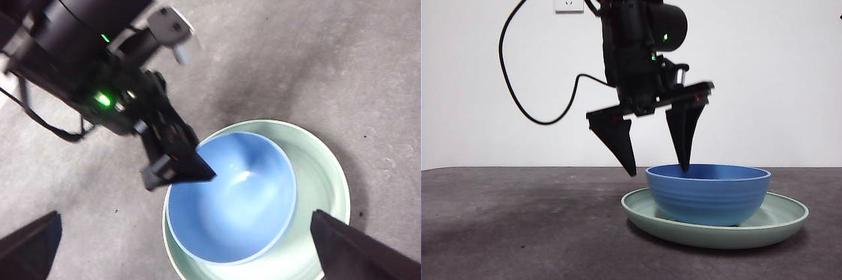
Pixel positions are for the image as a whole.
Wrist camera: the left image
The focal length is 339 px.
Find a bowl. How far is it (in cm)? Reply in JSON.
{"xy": [232, 201], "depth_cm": 38.2}
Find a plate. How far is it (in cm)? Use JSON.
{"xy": [299, 256], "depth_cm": 32.8}
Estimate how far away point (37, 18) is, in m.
0.229
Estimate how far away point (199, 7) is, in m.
0.597
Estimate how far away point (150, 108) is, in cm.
29.4
